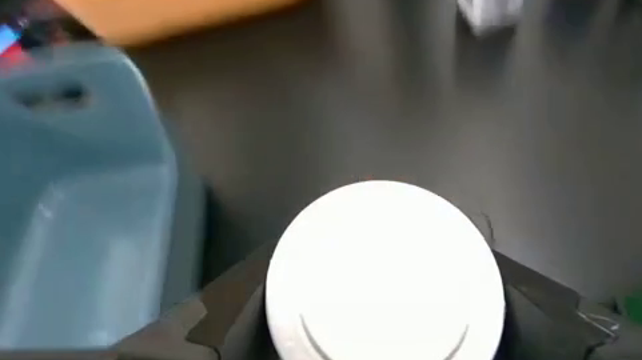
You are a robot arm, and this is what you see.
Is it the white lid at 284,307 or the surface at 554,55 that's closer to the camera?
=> the white lid at 284,307
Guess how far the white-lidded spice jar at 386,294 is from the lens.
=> 7.6 cm
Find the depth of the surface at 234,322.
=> 6.8 cm
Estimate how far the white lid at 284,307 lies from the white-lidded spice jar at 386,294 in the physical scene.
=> 1.9 cm
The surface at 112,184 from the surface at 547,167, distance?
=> 34.5 cm
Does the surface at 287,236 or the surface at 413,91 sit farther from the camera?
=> the surface at 413,91
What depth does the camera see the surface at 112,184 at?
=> 37.0 cm
